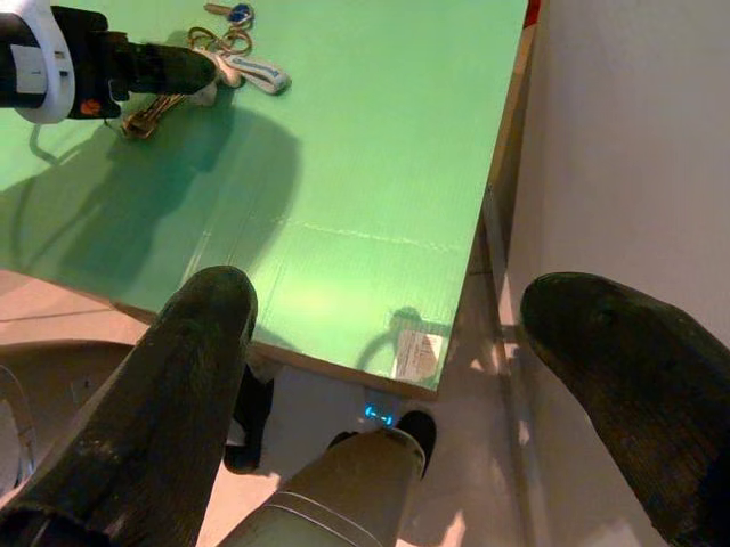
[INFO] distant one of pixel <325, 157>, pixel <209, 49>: Pixel <209, 49>.
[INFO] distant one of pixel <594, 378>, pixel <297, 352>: Pixel <297, 352>.
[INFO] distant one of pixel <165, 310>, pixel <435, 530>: Pixel <435, 530>.
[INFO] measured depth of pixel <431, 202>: 267 mm.
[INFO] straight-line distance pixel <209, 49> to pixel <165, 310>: 321 mm.
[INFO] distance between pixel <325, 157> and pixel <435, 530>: 589 mm.
